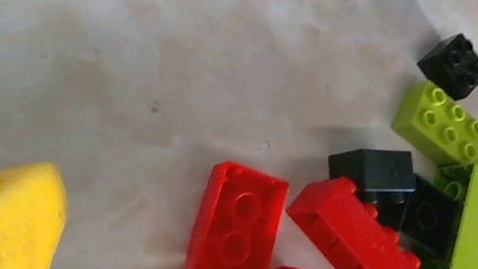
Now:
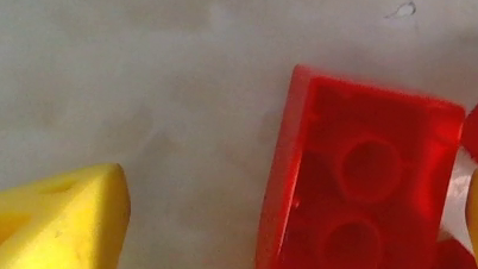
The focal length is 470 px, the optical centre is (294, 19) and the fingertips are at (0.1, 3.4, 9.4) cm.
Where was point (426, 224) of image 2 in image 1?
[270, 237]
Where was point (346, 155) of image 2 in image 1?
[237, 200]
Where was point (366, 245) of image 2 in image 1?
[242, 246]
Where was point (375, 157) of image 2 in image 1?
[250, 204]
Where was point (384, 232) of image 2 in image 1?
[251, 241]
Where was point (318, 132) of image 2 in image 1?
[225, 189]
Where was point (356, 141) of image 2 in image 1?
[242, 193]
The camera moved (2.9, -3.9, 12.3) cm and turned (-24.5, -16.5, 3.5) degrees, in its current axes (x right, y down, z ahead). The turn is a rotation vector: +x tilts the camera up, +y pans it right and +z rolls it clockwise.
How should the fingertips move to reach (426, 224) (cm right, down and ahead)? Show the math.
In image 1: (270, 237)
Lens distortion: small
Corrected for the turn = (270, 237) rotated by (24.5, 16.5, -3.5) degrees = (412, 21)
Disparity in y = 21 − 224 = -203 px
Pixels from centre = 21 − 19 = 2 px
Depth = (focal length × move down − pixels from centre × move ahead) / disparity = (470 × (-3.9) − 2 × 12.3) / (-203) = (-1833 − 24.6) / (-203) = -1857.6 / (-203) = 9.2 cm
Right of the camera = (x − centre x) × depth / focal length = (426 − 294) × 9.2 / 470 = 2.6 cm
Down from the camera = (y − centre y) × depth / focal length = (224 − 19) × 9.2 / 470 = 4.0 cm
Offset = (right, down, depth) − fingertips = (2.6, 4.0, 9.2) − (0.1, 3.4, 9.4) = (2.5, 0.6, -0.2) cm
Would the fingertips close on that exact spot? maybe
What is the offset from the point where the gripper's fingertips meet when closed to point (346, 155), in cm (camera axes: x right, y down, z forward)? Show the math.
In image 1: (237, 200)
Lens distortion: small
Corrected for the turn = (237, 200) rotated by (24.5, 16.5, -3.5) degrees = (379, -11)
Disparity in y = -11 − 155 = -166 px
Pixels from centre = -11 − 19 = -30 px
Depth = (focal length × move down − pixels from centre × move ahead) / disparity = (470 × (-3.9) − (-30) × 12.3) / (-166) = (-1833 − (-369)) / (-166) = -1464 / (-166) = 8.8 cm
Right of the camera = (x − centre x) × depth / focal length = (346 − 294) × 8.8 / 470 = 1.0 cm
Down from the camera = (y − centre y) × depth / focal length = (155 − 19) × 8.8 / 470 = 2.5 cm
Offset = (right, down, depth) − fingertips = (1.0, 2.5, 8.8) − (0.1, 3.4, 9.4) = (0.9, -0.9, -0.6) cm
Would the fingertips close on that exact spot? maybe
